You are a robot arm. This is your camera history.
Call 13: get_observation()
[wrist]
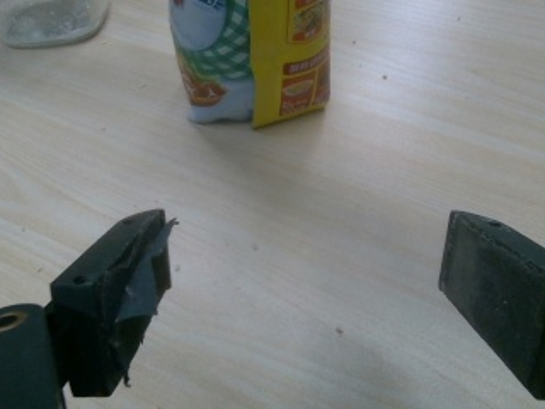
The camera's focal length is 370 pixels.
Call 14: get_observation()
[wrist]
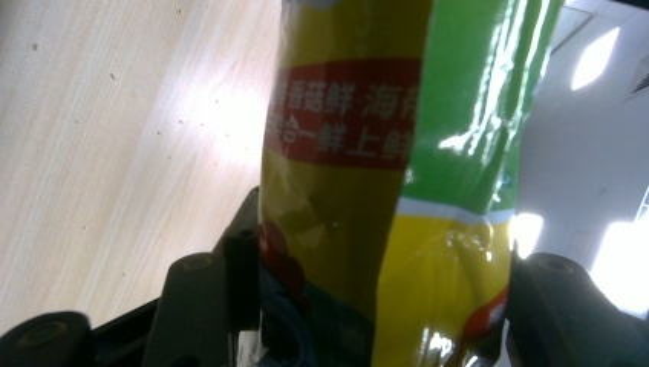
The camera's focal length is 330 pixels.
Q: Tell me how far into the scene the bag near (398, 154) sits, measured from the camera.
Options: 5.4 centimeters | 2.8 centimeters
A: 5.4 centimeters
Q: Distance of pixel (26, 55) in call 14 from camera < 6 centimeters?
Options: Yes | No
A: No
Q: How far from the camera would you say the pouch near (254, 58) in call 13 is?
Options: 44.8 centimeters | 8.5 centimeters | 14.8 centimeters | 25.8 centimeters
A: 14.8 centimeters
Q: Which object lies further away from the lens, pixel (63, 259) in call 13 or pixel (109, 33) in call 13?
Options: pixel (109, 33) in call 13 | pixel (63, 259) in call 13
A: pixel (109, 33) in call 13
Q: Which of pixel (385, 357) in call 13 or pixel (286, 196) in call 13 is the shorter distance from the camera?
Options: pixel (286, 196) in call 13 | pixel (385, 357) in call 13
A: pixel (385, 357) in call 13
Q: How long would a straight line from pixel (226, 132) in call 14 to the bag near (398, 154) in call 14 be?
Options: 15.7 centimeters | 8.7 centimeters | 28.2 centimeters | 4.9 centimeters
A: 28.2 centimeters
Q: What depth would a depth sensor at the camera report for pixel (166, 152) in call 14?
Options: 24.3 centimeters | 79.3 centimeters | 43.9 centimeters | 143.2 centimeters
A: 24.3 centimeters
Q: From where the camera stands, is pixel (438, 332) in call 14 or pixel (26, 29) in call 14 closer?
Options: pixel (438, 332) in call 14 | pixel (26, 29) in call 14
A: pixel (438, 332) in call 14
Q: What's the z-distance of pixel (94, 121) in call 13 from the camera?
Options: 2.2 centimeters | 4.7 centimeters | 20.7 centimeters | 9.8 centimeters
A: 20.7 centimeters
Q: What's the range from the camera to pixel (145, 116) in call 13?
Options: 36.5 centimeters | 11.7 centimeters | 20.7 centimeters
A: 20.7 centimeters
